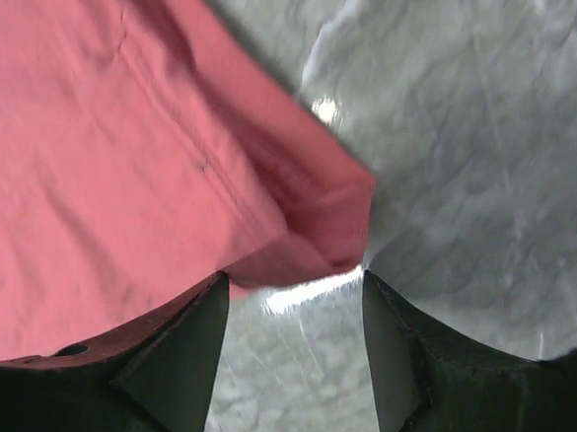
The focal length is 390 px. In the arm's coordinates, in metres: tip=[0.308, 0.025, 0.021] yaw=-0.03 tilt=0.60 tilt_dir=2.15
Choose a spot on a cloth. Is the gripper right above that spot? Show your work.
Cloth: at (152, 165)
Where the gripper would land: (300, 275)
Offset right in the image ≈ -0.066 m
Offset up in the image ≈ 0.039 m
Image right, in the arm's axes = (cos(yaw), sin(yaw)) = (cos(-0.03), sin(-0.03)) = (1.000, -0.030)
Image up, in the arm's axes = (-sin(yaw), cos(yaw)) = (0.030, 1.000)
Move = offset right × image right + offset up × image up = -0.066 × (1.000, -0.030) + 0.039 × (0.030, 1.000) = (-0.065, 0.041) m
Goal = tip + move = (0.308, 0.025) + (-0.065, 0.041) = (0.243, 0.066) m
Distance to move = √((-0.065)² + 0.041²) = 0.077 m
Lined up (within 0.02 m)? 0.077 ≥ 0.02, so no
